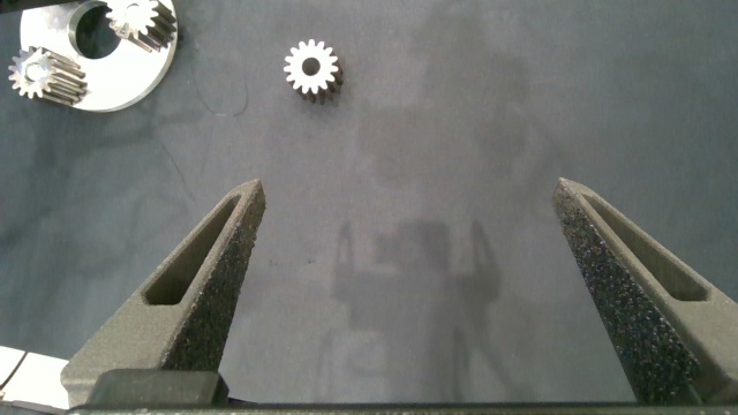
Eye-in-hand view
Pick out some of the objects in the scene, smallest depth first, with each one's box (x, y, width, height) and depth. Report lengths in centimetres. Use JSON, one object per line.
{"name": "small metal gear", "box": [9, 47, 77, 59], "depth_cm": 29.2}
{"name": "small metal gear", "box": [284, 39, 60, 65], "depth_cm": 29.8}
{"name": "round silver metal plate", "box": [21, 0, 157, 112], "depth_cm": 31.7}

